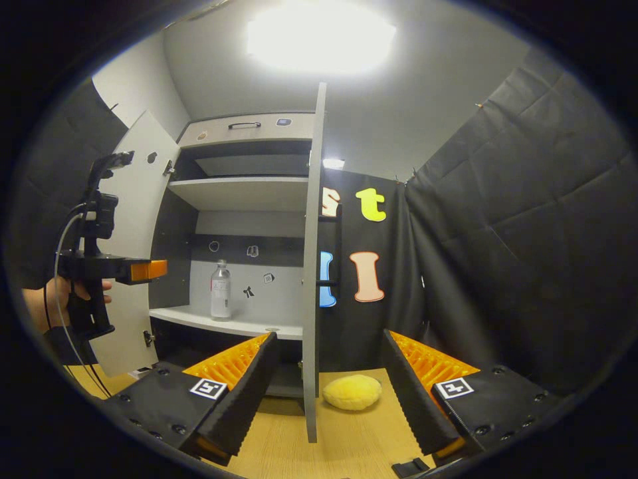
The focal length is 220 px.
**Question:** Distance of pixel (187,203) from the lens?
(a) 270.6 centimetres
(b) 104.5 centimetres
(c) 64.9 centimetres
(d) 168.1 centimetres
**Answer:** (c) 64.9 centimetres

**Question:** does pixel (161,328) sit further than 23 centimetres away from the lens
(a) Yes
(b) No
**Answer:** (a) Yes

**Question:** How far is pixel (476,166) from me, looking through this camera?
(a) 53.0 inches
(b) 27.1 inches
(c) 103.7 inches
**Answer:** (b) 27.1 inches

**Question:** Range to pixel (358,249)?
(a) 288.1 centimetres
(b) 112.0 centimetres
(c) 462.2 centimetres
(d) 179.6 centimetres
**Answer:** (b) 112.0 centimetres

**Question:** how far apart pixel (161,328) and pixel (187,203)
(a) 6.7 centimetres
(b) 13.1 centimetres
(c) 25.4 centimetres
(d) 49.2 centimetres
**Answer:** (d) 49.2 centimetres

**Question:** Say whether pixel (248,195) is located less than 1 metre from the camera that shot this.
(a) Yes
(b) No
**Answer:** (a) Yes

